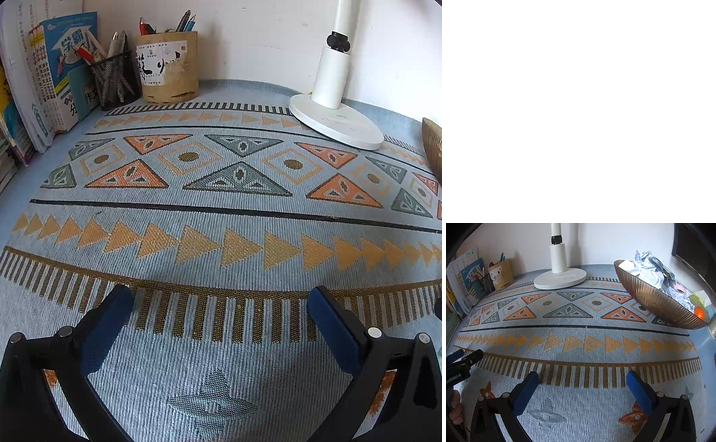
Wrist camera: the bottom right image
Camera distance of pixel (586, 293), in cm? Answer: around 21.4 cm
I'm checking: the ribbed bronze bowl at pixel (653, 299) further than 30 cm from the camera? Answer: no
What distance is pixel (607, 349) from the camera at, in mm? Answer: around 133 mm
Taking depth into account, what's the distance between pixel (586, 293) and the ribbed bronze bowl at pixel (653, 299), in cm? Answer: around 14.3 cm
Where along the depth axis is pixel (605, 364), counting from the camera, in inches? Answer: around 4.8 in
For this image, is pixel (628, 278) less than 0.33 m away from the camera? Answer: yes
